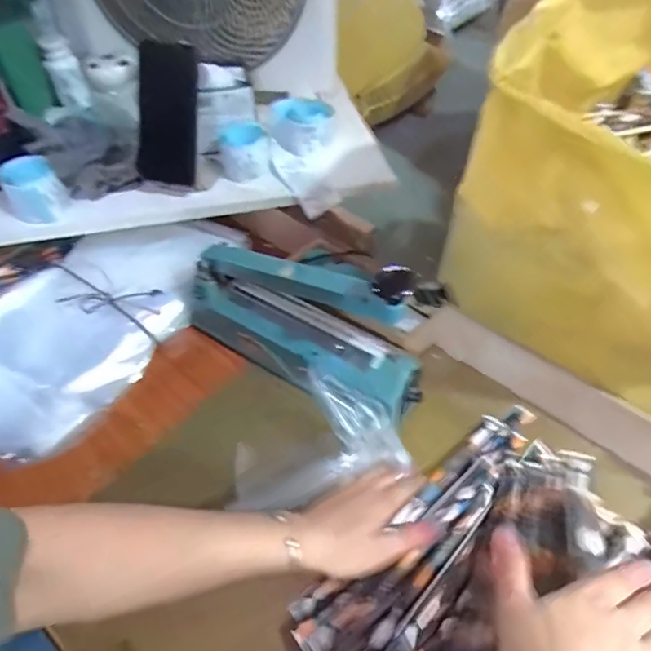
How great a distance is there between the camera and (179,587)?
369 millimetres

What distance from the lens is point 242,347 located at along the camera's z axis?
2.020 ft

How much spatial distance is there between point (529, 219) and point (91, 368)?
0.50m

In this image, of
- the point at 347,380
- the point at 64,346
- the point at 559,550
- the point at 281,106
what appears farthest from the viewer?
the point at 281,106

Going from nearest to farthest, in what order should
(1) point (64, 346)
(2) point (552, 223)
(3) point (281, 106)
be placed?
(2) point (552, 223) → (1) point (64, 346) → (3) point (281, 106)

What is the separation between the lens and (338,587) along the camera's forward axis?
0.44 metres

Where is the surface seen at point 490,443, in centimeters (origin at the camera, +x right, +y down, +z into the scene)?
(18.0, 12.8, 53.6)

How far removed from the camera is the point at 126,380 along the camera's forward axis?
0.59 metres

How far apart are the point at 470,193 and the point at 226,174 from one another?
0.34m

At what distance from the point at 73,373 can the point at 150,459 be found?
0.450 feet

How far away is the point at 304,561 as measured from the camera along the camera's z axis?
39.7 centimetres

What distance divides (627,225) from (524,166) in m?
0.10

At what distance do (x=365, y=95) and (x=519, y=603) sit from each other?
1461 mm

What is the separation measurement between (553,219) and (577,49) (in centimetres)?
20.3

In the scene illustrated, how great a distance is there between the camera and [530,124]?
1.230 feet

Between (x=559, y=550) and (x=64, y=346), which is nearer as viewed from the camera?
(x=559, y=550)

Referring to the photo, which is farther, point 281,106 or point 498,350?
point 281,106

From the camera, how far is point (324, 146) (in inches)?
28.04

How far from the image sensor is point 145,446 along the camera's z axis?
552mm

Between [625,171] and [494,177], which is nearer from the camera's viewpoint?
[625,171]

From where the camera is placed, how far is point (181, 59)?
62.7 centimetres

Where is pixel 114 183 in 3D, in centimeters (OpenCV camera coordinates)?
(-27.1, -18.2, 63.3)

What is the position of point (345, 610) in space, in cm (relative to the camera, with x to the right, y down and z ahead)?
(1.7, 24.3, 42.0)
